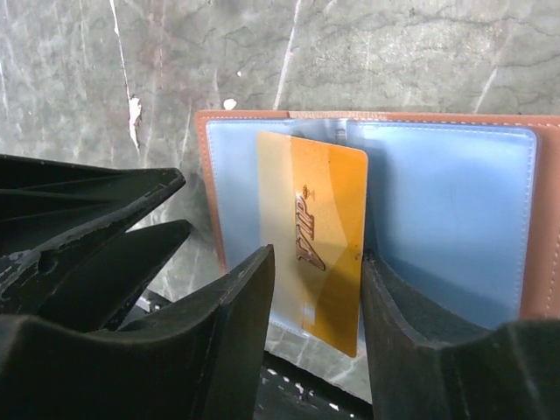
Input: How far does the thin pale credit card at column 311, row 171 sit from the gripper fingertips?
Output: 34 millimetres.
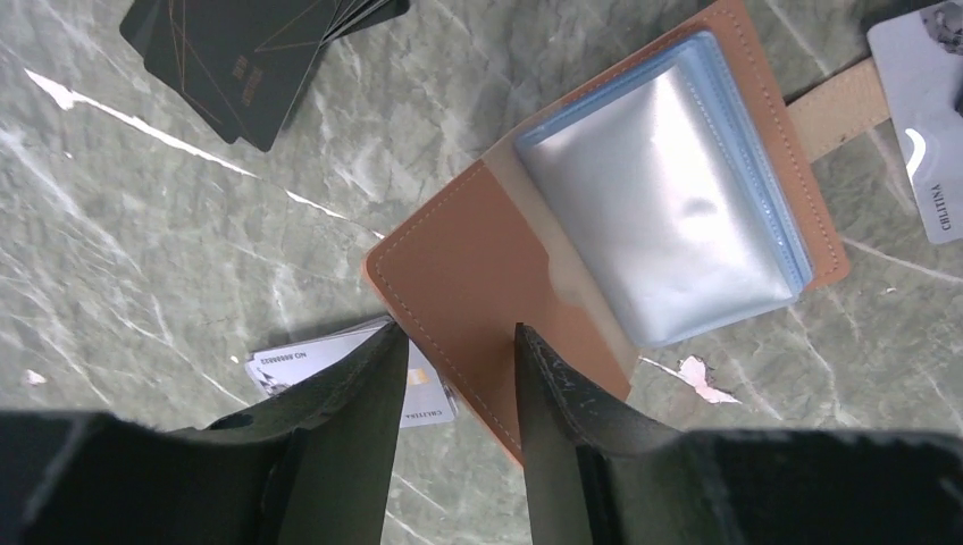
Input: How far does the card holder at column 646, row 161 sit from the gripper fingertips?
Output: 81 millimetres.
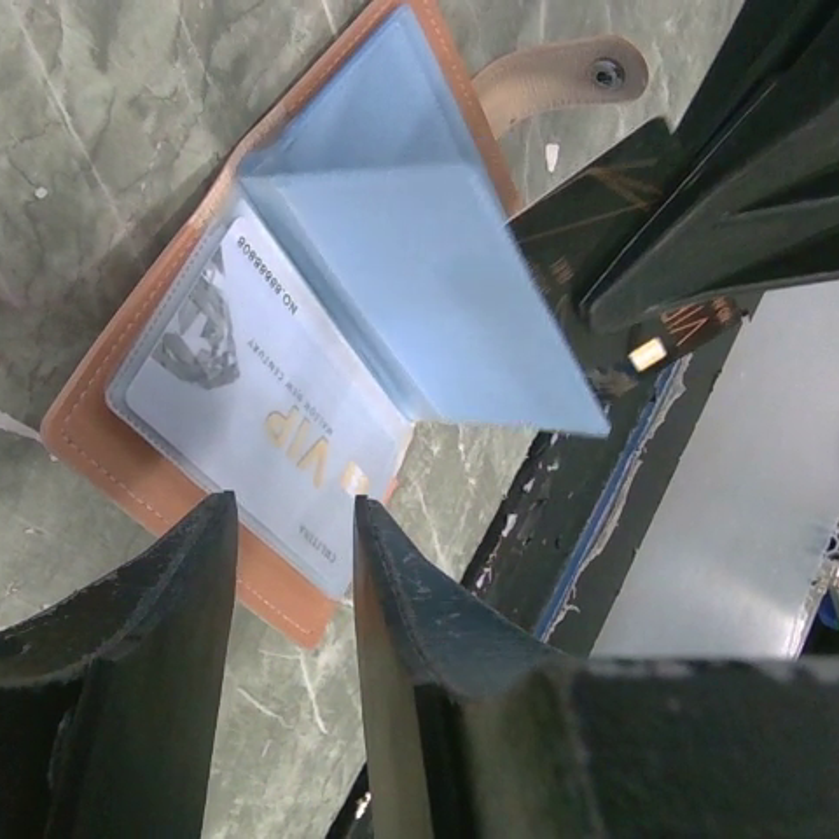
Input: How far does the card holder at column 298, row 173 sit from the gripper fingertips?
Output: 80 millimetres.
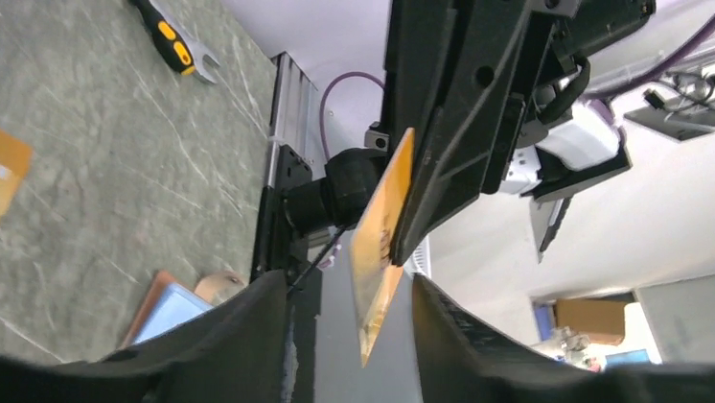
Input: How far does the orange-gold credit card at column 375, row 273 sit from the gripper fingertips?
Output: 11 millimetres.
